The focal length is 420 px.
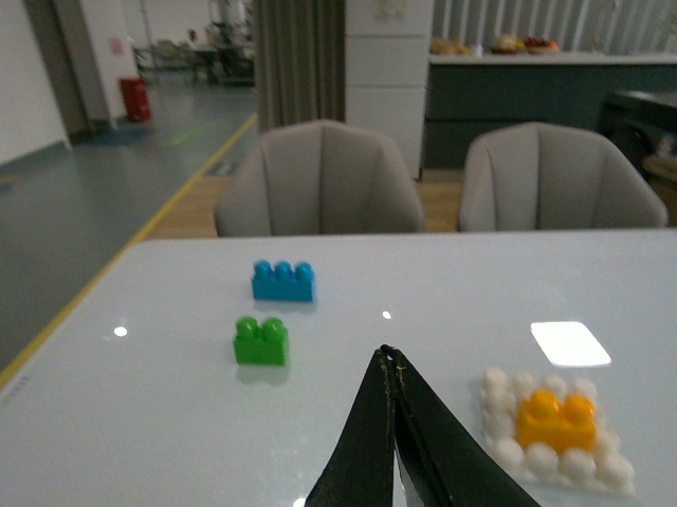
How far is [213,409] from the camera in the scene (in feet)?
1.586

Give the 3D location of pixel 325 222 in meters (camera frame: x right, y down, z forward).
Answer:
(-0.033, -0.098, 1.096)

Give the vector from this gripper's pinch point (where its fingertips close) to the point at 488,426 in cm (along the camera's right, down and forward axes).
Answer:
(15.0, 15.5, 34.4)

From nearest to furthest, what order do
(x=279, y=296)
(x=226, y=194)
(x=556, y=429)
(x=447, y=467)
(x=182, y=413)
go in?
(x=447, y=467) < (x=556, y=429) < (x=182, y=413) < (x=279, y=296) < (x=226, y=194)

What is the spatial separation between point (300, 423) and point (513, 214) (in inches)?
32.24

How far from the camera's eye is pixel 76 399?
50.0 centimetres

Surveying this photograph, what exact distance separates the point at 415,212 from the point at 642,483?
2.216 ft

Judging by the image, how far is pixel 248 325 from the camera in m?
0.521

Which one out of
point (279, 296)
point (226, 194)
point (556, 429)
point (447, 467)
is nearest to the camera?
point (447, 467)

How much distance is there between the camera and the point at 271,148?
1.026m

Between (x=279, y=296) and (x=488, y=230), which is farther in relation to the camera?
(x=488, y=230)

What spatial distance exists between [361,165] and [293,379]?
639 millimetres

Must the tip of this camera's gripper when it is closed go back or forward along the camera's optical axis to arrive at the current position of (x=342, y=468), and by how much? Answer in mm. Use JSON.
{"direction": "back", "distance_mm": 36}

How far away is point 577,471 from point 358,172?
0.780m

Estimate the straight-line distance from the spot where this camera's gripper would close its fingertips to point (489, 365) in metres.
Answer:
0.490

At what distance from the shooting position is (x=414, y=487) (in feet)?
0.253

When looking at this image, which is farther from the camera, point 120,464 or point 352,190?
point 352,190

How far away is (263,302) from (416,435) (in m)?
0.610

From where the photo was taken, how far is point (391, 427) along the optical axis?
0.075 meters

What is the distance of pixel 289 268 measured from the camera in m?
0.647

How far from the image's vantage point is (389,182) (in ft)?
3.279

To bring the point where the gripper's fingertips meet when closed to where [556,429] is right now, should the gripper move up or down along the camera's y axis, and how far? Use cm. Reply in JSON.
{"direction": "down", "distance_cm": 13.9}

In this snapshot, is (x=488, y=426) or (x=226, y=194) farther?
(x=226, y=194)

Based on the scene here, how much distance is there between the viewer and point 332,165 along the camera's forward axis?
41.11 inches

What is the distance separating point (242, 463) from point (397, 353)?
0.387 m

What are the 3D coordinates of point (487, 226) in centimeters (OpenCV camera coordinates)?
(36.1, -8.1, 102.2)

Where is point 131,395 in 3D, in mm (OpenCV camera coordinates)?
(-248, 163, 505)
